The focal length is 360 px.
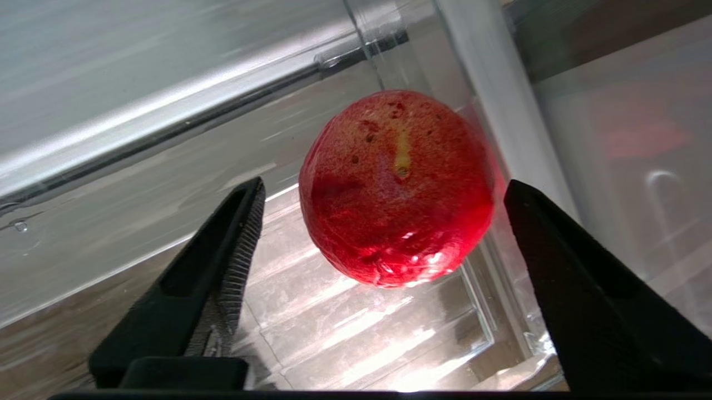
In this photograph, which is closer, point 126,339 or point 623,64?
point 126,339

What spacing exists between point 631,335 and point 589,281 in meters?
0.014

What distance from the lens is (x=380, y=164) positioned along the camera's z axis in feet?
0.375

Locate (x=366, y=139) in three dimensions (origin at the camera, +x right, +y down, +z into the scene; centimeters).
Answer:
(0.3, -2.0, 11.7)

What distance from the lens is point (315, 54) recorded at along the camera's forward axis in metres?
0.249

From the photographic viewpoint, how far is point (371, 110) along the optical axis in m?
0.121

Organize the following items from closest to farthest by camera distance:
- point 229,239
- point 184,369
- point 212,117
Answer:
point 184,369
point 229,239
point 212,117

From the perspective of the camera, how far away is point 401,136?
116mm

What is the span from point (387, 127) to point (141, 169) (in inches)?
7.82

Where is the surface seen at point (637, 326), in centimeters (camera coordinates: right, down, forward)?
(5.3, 2.4, 6.7)

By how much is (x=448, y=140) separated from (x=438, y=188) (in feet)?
0.054

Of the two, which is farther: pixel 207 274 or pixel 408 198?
pixel 408 198

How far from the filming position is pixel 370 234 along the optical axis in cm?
11.5

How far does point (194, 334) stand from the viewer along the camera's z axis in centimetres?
6.9

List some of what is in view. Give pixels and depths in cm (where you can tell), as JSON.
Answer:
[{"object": "round glossy red fruit", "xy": [397, 188], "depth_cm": 11.3}, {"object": "pulled-out clear fridge drawer", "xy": [345, 334]}]

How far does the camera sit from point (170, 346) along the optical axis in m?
0.065

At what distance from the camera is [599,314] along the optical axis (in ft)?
0.244

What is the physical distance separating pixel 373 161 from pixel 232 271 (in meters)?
0.054
